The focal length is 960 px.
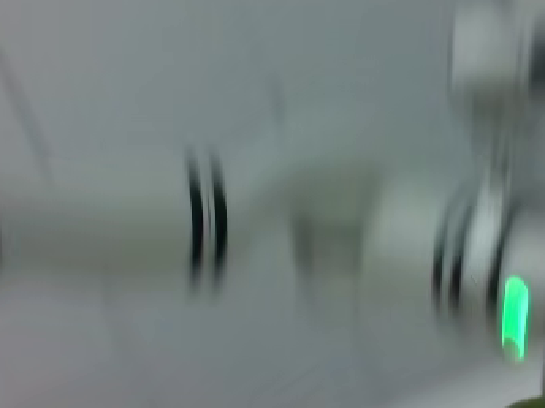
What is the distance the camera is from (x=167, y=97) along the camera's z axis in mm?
1222

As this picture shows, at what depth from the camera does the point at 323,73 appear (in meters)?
1.249

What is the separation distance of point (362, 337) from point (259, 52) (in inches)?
15.66

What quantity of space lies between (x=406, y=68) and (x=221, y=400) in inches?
20.04

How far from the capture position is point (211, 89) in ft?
4.042

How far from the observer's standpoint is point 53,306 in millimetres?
1247

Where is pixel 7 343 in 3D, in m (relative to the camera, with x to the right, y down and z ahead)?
(-0.338, 0.180, 1.253)

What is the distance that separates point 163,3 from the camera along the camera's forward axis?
3.941 ft

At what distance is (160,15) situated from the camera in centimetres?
120.3

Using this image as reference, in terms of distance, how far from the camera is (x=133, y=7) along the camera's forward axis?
47.09 inches

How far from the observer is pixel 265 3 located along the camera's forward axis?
122.0 centimetres

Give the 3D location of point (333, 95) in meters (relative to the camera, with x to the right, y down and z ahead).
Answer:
(0.080, -0.141, 1.250)

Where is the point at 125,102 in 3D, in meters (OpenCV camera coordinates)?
(-0.183, -0.128, 1.227)

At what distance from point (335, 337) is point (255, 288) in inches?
4.95

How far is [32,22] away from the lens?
1191 millimetres

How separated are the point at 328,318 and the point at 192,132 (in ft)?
0.999

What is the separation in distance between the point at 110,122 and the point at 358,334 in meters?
0.425

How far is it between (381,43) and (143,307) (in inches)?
18.22
